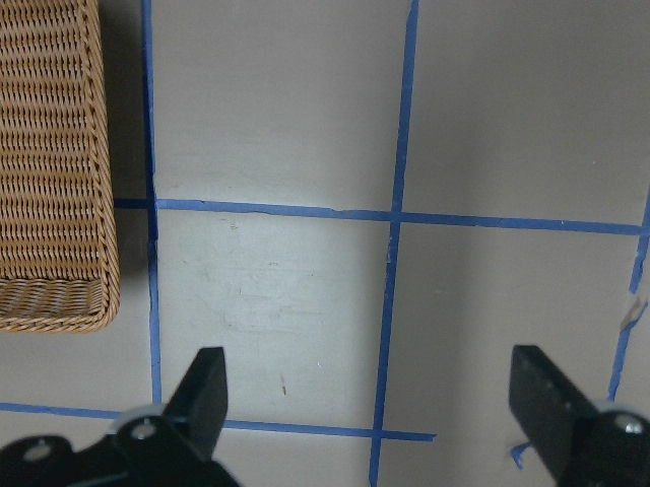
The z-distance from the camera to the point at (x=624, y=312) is 46.5 centimeters.
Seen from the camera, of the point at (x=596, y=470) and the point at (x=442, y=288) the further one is the point at (x=442, y=288).
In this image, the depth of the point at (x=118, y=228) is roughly 46.6 centimeters.
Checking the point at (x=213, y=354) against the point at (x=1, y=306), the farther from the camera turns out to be the point at (x=1, y=306).
